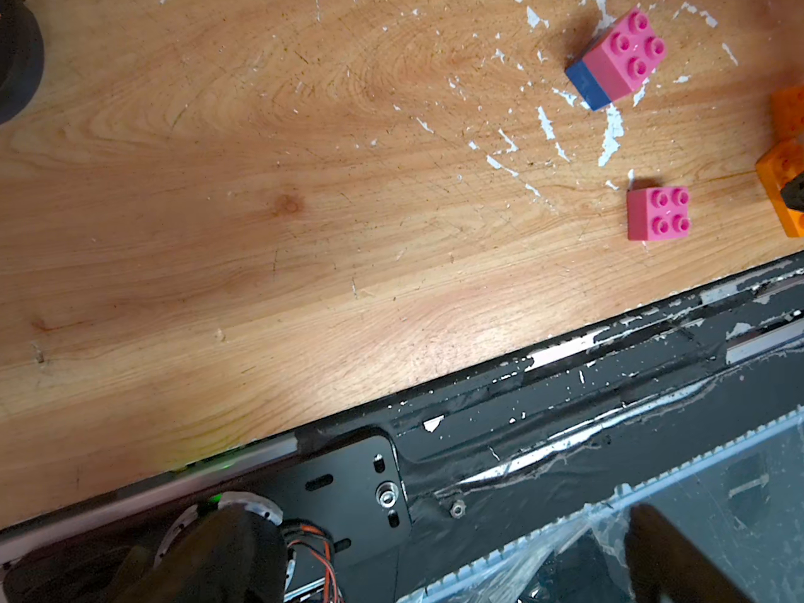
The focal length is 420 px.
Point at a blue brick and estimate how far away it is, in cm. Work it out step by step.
Position in the image: (581, 78)
Edges: (572, 65), (602, 107)
Size in the image = sqrt((602 - 572)^2 + (107 - 65)^2) = 52 px
Actual size ≈ 3.1 cm
Distance from the camera = focal length * actual size / size in the image = 420 * 3.1 / 52 = 25.0 cm
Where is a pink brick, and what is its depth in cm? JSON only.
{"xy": [657, 207], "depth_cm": 27.1}
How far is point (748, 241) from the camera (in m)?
0.32
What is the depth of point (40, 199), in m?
0.20
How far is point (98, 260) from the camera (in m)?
0.21
